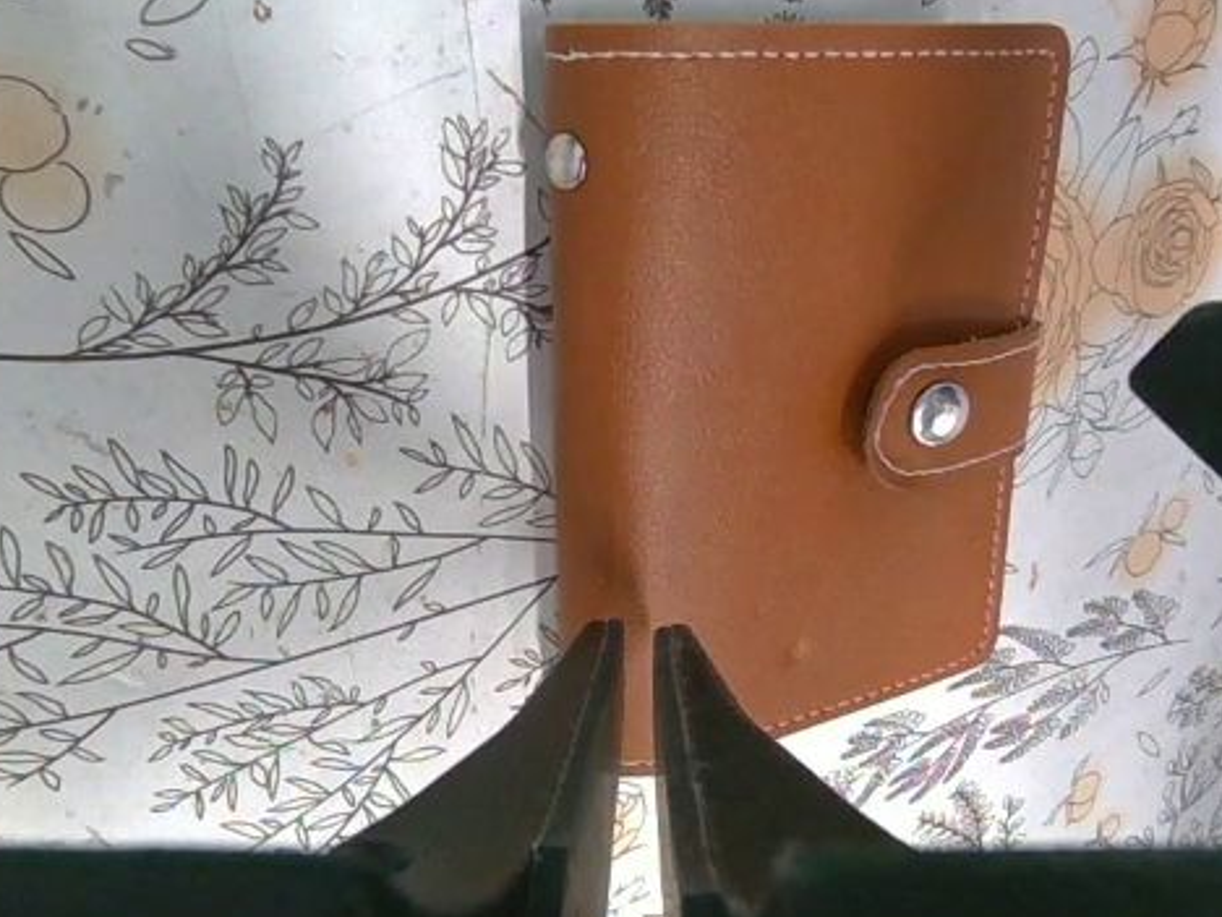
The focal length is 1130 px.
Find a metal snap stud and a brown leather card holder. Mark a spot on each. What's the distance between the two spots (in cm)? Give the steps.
Metal snap stud: at (938, 411), depth ≈ 16.5 cm
Brown leather card holder: at (800, 192), depth ≈ 14.5 cm
Difference in the image plane ≈ 3.5 cm
Depth difference = 16.5 - 14.5 = 2.0 cm
Distance = √(difference in the image plane² + depth difference²) = √(3.5² + 2.0²) = 4.0 cm
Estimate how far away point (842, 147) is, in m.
0.15
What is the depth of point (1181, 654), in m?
0.27
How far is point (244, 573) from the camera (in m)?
0.14
